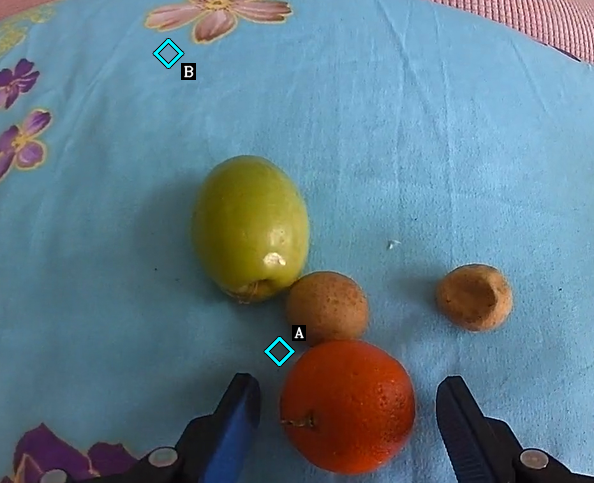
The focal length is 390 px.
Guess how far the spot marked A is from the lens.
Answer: approx. 0.124 m
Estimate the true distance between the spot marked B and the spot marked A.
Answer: approx. 0.165 m
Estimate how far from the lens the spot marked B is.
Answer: approx. 0.187 m
